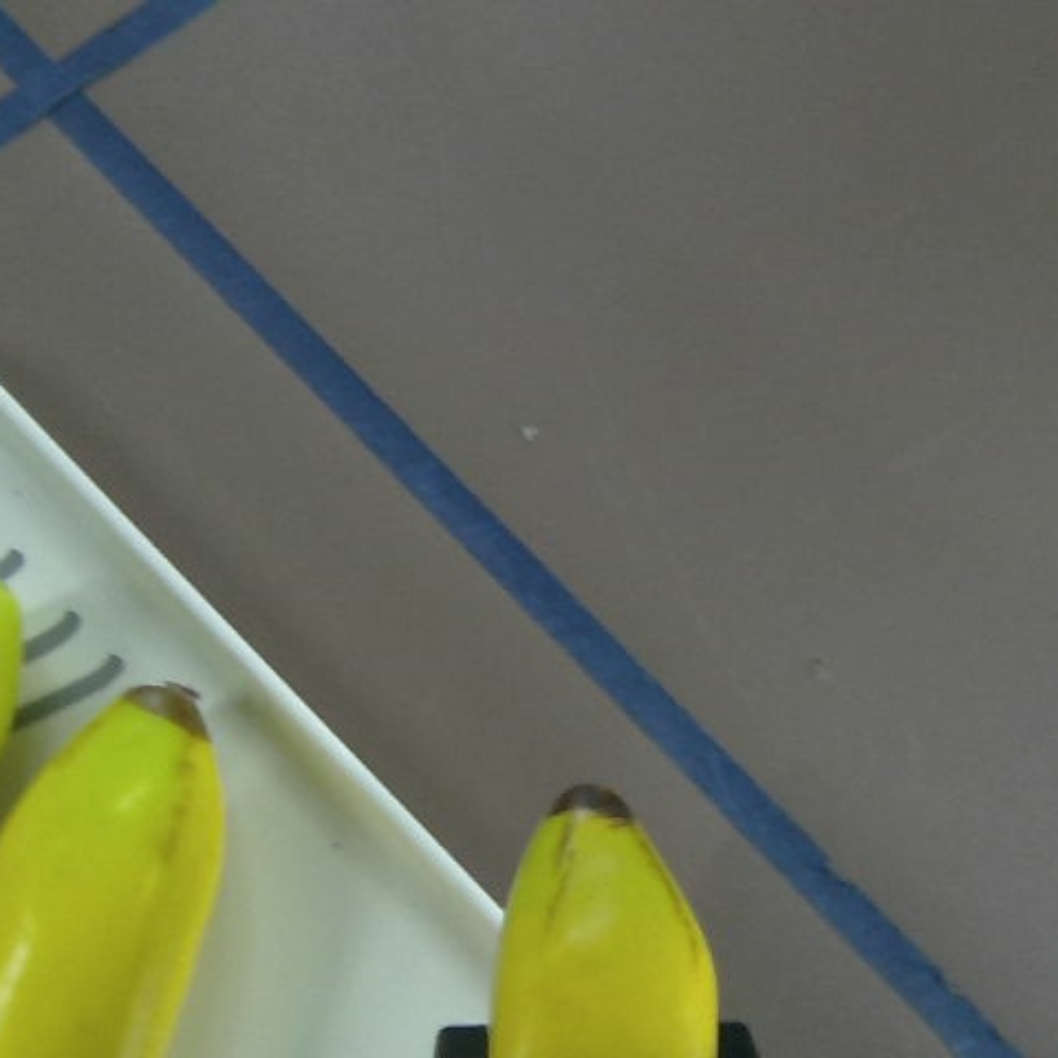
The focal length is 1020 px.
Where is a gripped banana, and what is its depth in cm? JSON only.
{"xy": [605, 975], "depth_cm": 13.6}
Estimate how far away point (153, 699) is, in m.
0.178
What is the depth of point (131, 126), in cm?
22.8
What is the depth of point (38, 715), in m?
0.195
